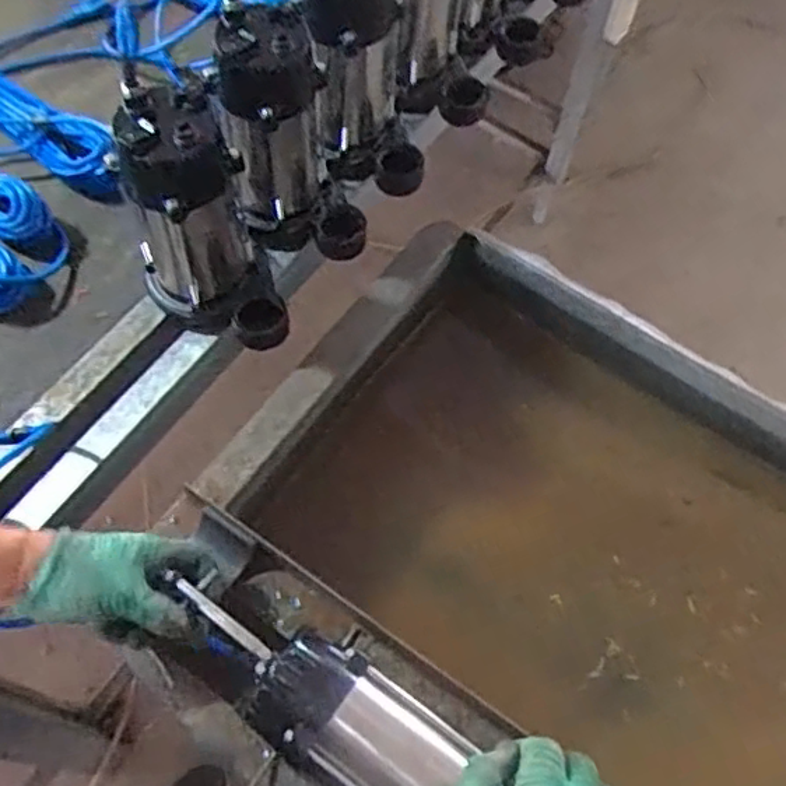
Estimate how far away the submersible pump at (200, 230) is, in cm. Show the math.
Edge pixels: (166, 82), (248, 348)
Physical size ≈ 26.1 cm
Size in the image = √((248 − 166)² + (348 − 82)²) = 278 px
Focal length ≈ 800 px
Depth = focal length × physical size / size in the image = 800 × 26.1 / 278 = 75.1 cm
